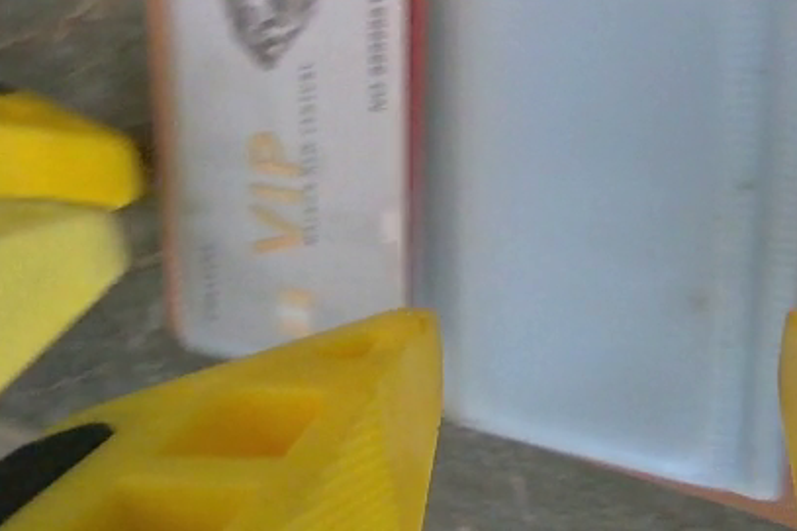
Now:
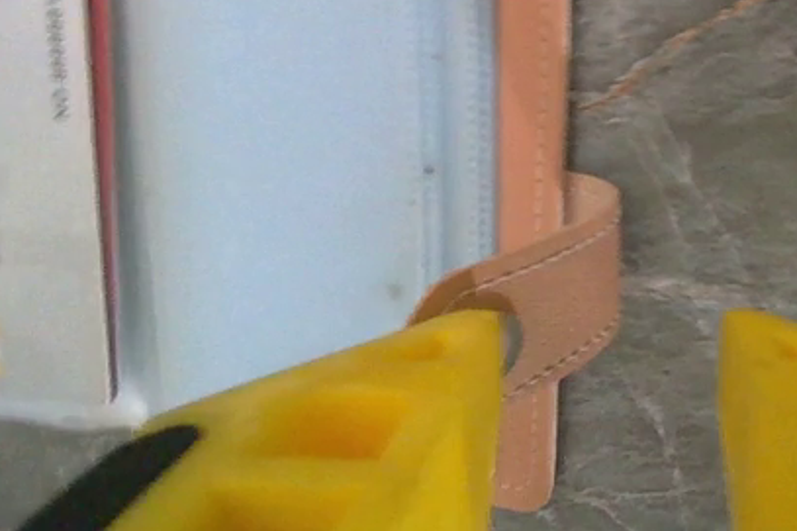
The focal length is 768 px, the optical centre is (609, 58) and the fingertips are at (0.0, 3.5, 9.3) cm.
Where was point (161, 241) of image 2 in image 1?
[469, 235]
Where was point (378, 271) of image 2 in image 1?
[683, 283]
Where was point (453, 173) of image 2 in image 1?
[769, 190]
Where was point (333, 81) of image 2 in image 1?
[655, 92]
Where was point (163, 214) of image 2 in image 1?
[473, 209]
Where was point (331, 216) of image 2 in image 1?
[641, 225]
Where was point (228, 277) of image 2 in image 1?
[532, 276]
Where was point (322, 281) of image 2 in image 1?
[625, 288]
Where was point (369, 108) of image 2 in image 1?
[689, 121]
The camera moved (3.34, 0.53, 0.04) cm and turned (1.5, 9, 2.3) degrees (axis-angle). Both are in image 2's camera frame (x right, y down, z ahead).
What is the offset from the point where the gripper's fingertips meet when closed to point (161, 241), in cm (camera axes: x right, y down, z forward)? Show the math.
Same point in image 1: (469, 235)
Lens distortion: small
Without the rotation = (469, 235) rotated by (-1.5, -9, -2.3) degrees = (346, 273)
Parallax in x = 346 - 161 = 185 px
Pixels from centre = 346 - 609 = -263 px
Depth = (focal length · move right - pixels from centre · move ahead) / parallax = (768 · 3.34 - (-263) · 0.04) / 185 = (2565.12 - (-10.52)) / 185 = 2575.64 / 185 = 13.9 cm
Right of the camera = (x - centre x) · depth / focal length = (161 - 609) · 13.9 / 768 = -8.1 cm
Down from the camera = (y - centre y) · depth / focal length = (241 - 58) · 13.9 / 768 = 3.3 cm
From the fingertips = (right, down, depth) - fingertips = (-8.1, 3.3, 13.9) - (0.0, 3.5, 9.3) = (-8.1, -0.2, 4.6) cm
If I closed now, would that point be between the fingertips? no
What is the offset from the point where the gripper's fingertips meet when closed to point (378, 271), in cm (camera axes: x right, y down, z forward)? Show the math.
Same point in image 1: (683, 283)
Lens distortion: small
Without the rotation = (683, 283) rotated by (-1.5, -9, -2.3) degrees = (572, 303)
Parallax in x = 572 - 378 = 194 px
Pixels from centre = 572 - 609 = -37 px
Depth = (focal length · move right - pixels from centre · move ahead) / parallax = (768 · 3.34 - (-37) · 0.04) / 194 = (2565.12 - (-1.48)) / 194 = 2566.6 / 194 = 13.2 cm
Right of the camera = (x - centre x) · depth / focal length = (378 - 609) · 13.2 / 768 = -4.0 cm
Down from the camera = (y - centre y) · depth / focal length = (271 - 58) · 13.2 / 768 = 3.7 cm
From the fingertips = (right, down, depth) - fingertips = (-4.0, 3.7, 13.2) - (0.0, 3.5, 9.3) = (-4.0, 0.2, 3.9) cm
If I closed now, would that point be between the fingertips? no
